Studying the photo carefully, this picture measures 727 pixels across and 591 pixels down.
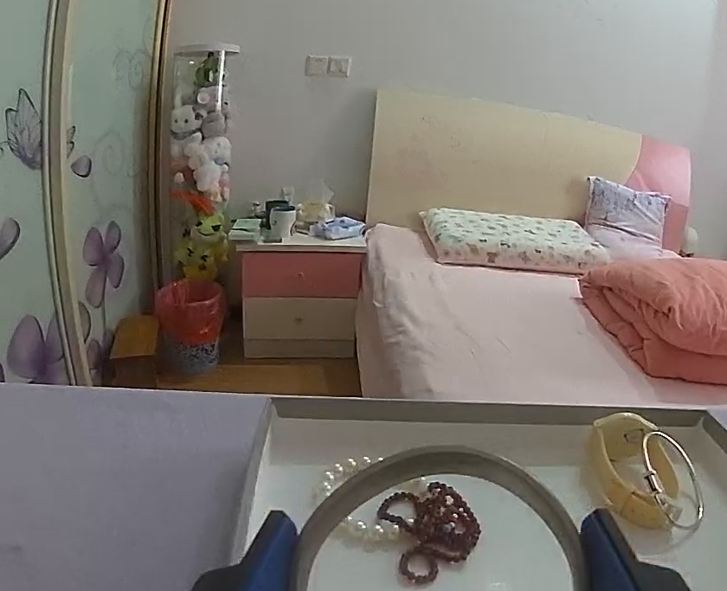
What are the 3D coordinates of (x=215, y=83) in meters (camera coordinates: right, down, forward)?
(-0.564, -0.799, 1.824)

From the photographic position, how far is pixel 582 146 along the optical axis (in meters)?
2.109

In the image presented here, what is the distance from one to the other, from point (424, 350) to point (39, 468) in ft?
3.162

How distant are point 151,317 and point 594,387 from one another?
1464mm

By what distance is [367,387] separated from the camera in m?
1.556

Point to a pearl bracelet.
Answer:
(357, 531)

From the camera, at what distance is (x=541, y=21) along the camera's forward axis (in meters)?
1.982

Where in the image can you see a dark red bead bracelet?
(438, 530)

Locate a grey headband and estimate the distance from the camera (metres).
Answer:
(443, 463), 0.123 metres

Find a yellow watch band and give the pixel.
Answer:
(625,470)

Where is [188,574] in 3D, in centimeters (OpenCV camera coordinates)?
(-9.2, 13.2, 22.8)

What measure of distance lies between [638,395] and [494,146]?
4.399ft

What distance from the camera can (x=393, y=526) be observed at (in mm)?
258

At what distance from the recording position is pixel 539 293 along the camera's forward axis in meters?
1.603

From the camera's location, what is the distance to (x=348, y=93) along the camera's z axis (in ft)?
6.751

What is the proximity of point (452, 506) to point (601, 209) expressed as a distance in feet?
6.910

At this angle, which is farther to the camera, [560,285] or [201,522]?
[560,285]

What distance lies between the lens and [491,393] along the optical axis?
1025mm

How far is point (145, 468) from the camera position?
0.994ft

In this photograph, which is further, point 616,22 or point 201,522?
point 616,22

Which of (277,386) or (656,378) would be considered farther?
(277,386)

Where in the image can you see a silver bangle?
(682,487)
